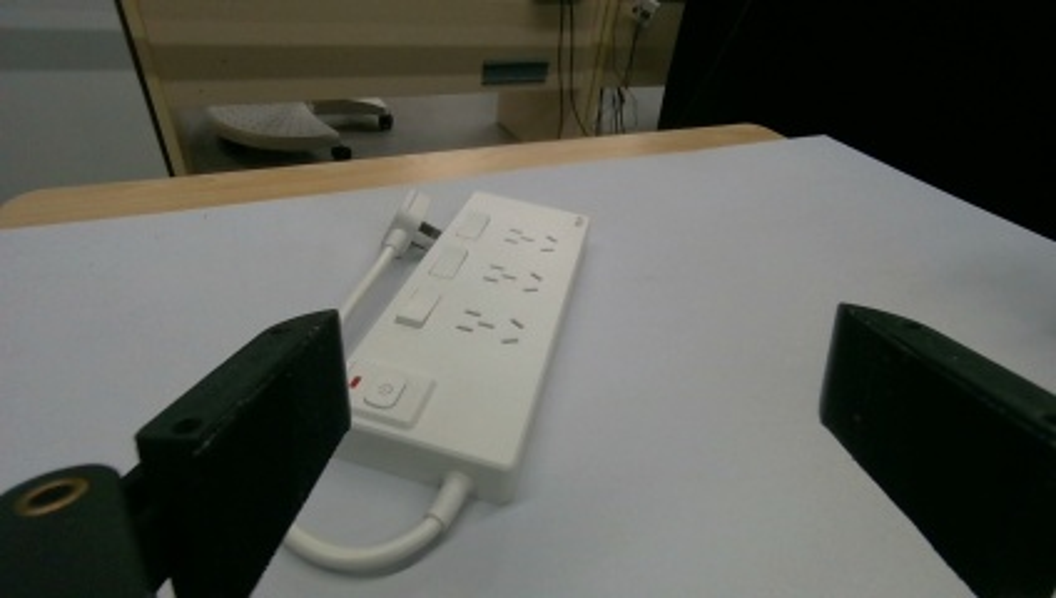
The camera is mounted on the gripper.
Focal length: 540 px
How wide is the strip, for grasping purposes?
about 3.4 inches

